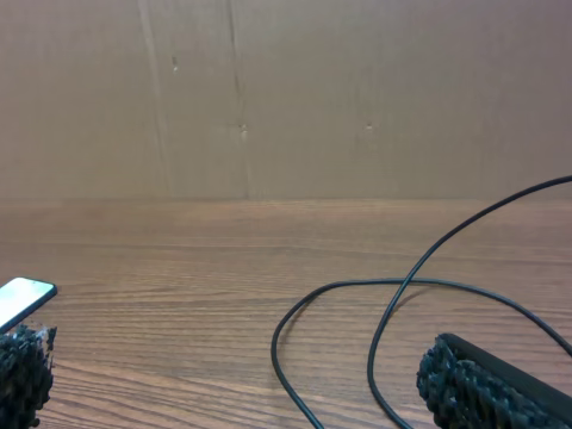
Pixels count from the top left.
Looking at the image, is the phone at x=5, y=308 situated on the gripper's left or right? Looks like left.
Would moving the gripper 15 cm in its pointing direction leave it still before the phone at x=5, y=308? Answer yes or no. yes
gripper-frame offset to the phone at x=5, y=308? You'd move 27.2 cm left, 20.7 cm down and 27.6 cm forward.
